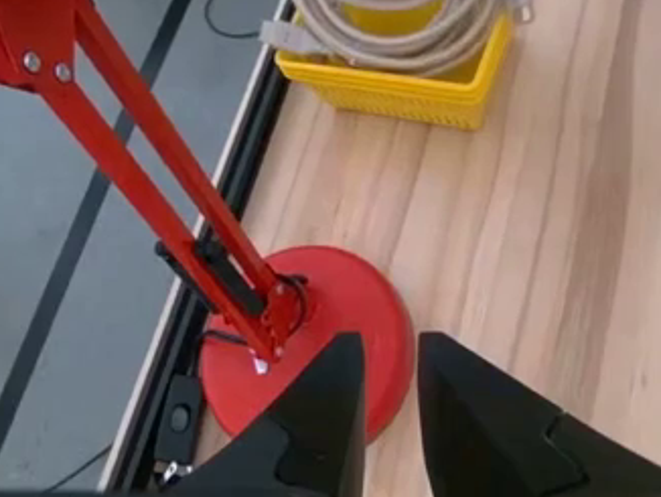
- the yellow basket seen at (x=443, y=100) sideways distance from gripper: 5.9 cm right
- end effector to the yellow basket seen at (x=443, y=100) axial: 33.7 cm
